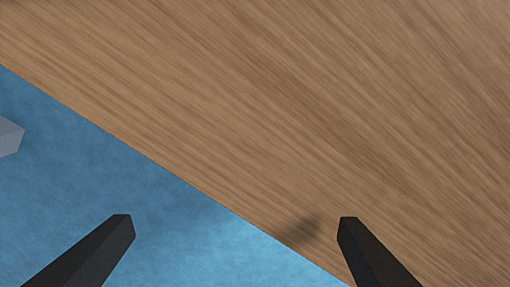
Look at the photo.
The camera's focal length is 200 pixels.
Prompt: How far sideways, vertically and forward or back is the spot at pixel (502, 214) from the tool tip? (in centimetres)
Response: right 12.8, then up 0.2, then forward 0.7

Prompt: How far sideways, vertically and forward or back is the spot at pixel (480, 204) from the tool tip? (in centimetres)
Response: right 11.6, then up 0.8, then forward 0.7

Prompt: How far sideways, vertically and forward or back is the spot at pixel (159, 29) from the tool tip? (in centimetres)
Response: left 2.6, then up 8.2, then forward 1.0

